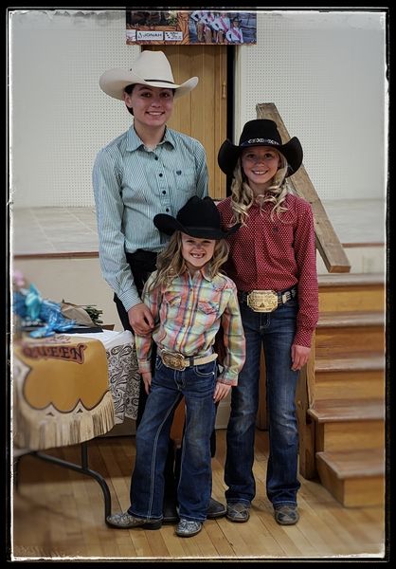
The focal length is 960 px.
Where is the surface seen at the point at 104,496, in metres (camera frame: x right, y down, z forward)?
(-0.27, 0.61, 2.77)

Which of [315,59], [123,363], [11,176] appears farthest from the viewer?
[315,59]

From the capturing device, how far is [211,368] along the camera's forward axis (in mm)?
2676

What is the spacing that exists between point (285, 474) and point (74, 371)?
0.74 meters

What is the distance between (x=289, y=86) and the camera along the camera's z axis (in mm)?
4074

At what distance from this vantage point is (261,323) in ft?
8.98

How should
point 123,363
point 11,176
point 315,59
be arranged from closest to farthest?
point 11,176 → point 123,363 → point 315,59

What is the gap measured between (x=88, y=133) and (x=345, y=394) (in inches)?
64.1

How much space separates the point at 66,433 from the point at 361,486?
0.77 meters

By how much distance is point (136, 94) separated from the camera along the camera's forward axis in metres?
2.64

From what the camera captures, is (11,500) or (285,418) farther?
(285,418)

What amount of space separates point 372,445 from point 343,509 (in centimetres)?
23

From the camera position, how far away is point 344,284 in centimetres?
300

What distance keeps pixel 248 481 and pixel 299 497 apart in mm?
215

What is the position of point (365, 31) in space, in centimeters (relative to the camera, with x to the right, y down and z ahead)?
(42, -63, 239)

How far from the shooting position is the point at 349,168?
8.39 feet

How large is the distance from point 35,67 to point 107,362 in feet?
2.82

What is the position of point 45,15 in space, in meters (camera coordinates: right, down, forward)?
(-0.37, -0.66, 2.35)

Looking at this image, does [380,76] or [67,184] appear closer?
[380,76]

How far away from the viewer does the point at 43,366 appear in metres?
2.35

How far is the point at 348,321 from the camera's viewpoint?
9.02 ft

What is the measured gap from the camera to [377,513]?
2439 mm

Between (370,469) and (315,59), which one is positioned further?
(315,59)
